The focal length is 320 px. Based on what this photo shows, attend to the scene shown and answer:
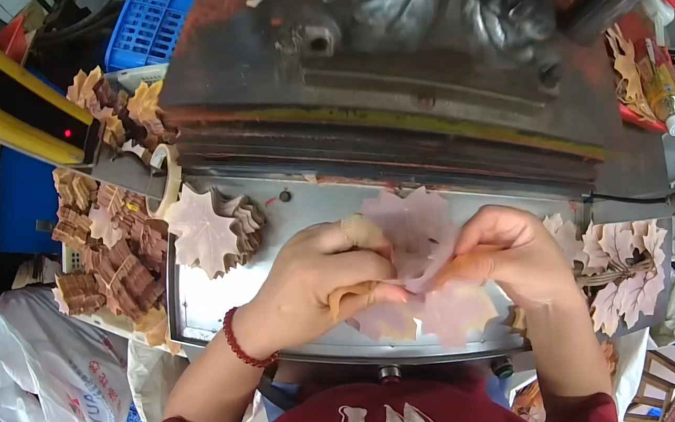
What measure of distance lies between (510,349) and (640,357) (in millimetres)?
580

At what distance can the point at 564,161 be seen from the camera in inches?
11.36

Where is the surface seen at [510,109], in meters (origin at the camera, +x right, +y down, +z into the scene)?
(0.150, -0.092, 0.247)

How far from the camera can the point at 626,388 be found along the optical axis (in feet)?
1.619

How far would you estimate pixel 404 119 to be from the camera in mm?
263

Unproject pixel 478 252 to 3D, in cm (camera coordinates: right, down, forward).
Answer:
(10.2, 3.1, 21.8)

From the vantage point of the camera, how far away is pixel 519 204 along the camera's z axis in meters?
0.360

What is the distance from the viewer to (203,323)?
1.115 ft

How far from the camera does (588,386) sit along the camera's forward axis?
214 millimetres

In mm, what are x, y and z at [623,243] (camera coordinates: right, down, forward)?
(390, 49, 316)

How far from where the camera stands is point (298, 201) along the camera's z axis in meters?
0.355

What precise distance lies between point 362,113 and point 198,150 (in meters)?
0.177

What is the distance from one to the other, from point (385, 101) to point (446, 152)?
88 millimetres

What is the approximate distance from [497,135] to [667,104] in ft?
1.057

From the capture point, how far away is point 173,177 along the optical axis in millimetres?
317

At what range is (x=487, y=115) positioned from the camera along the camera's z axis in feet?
0.808

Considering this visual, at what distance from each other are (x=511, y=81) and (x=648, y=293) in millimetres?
422
